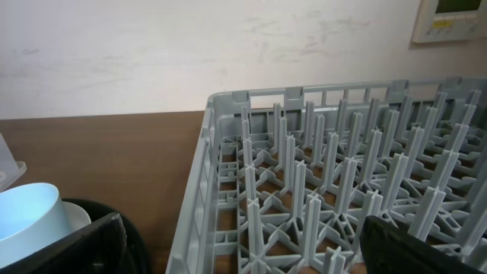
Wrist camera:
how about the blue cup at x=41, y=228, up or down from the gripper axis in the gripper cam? down
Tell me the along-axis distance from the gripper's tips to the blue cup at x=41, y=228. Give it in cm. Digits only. 8.9
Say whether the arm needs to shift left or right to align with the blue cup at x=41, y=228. left
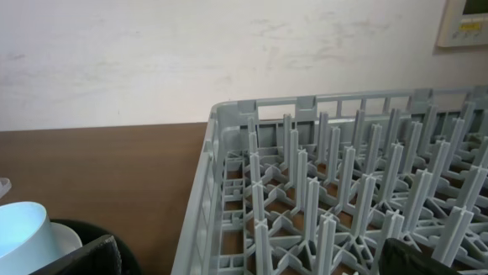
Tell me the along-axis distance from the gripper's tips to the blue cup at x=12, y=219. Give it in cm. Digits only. 12.3
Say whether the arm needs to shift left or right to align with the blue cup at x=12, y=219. left
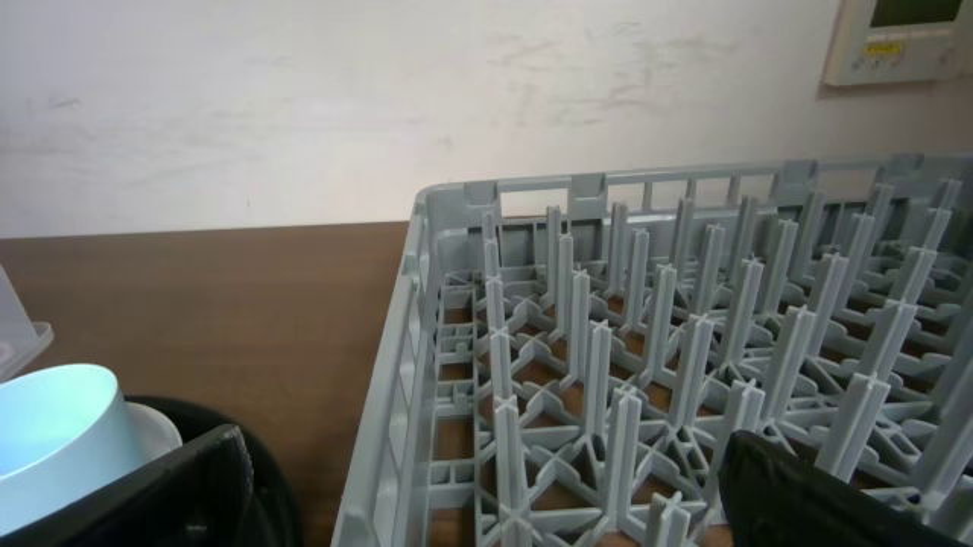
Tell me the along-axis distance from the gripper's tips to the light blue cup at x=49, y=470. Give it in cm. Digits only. 8.0
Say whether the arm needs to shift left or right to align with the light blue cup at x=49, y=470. left
